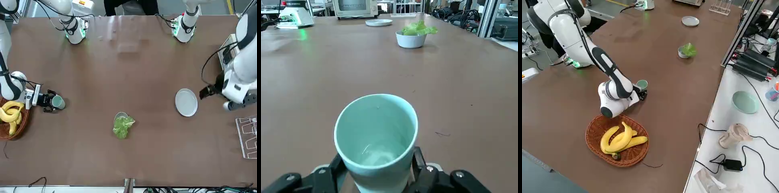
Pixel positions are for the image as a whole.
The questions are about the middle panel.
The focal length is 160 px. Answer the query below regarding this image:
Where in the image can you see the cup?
(375, 134)

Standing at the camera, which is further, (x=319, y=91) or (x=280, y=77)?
(x=280, y=77)

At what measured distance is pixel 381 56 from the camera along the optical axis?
1.681ft

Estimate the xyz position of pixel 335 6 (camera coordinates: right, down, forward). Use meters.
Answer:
(-0.452, -0.747, 1.278)

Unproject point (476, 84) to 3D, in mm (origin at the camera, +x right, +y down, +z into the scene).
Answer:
(193, -29, 345)

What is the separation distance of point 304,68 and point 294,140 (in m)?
0.286

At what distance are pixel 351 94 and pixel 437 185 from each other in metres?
0.258

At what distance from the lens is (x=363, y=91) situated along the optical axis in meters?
0.325

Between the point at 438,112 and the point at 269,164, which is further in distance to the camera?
the point at 438,112

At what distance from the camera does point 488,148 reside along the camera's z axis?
201mm

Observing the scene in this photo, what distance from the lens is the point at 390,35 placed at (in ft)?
2.527

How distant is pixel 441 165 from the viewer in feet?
0.598

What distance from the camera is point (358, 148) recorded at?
16.0 cm

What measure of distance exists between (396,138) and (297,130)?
0.164 meters

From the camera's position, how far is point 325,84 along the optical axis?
356 mm

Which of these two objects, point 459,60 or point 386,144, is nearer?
point 386,144

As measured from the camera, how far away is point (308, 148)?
0.677 feet

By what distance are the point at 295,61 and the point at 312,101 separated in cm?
26.8
